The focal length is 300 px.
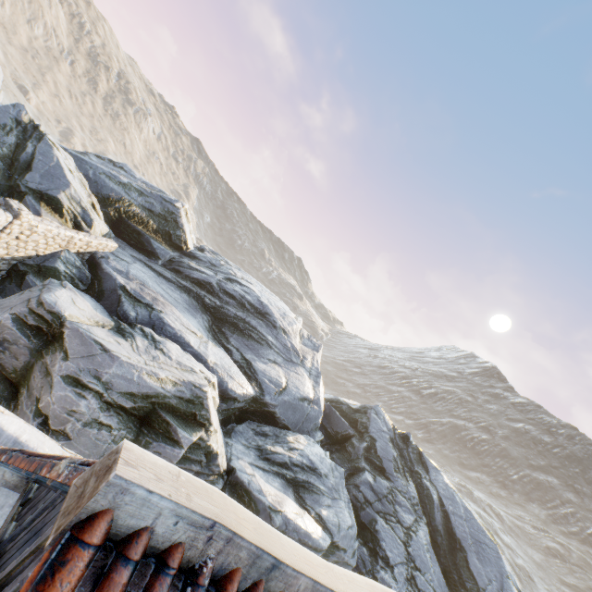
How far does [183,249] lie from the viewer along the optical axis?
21.2 m

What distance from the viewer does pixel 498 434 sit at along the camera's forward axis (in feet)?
253

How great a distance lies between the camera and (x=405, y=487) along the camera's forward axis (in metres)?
17.3

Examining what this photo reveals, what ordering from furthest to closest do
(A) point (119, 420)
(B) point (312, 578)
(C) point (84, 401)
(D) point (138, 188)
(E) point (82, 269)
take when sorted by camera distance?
1. (D) point (138, 188)
2. (E) point (82, 269)
3. (A) point (119, 420)
4. (C) point (84, 401)
5. (B) point (312, 578)

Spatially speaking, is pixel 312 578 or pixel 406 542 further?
pixel 406 542

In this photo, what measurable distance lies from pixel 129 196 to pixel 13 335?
11.7 metres

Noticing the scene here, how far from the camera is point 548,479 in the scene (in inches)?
2645

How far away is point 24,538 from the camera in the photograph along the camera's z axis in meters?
2.86

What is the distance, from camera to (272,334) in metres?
19.0

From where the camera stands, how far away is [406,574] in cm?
1321

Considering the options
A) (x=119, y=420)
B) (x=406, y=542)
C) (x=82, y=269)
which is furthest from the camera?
(x=406, y=542)

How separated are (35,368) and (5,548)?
5.99m

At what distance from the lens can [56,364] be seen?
718 centimetres

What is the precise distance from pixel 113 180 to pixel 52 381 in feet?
44.3

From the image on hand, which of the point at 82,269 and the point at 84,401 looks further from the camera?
the point at 82,269

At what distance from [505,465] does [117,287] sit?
8926 cm

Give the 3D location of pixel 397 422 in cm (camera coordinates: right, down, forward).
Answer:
(2562, 3194, 7488)

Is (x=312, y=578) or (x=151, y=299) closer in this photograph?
(x=312, y=578)

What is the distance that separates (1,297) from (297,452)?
521 inches

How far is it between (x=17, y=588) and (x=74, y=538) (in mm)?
2291

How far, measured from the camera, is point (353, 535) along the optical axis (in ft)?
40.9

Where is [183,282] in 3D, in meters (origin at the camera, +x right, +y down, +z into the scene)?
(-6.55, -0.78, 17.25)

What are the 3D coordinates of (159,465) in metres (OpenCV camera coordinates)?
(-0.63, 0.78, 1.36)
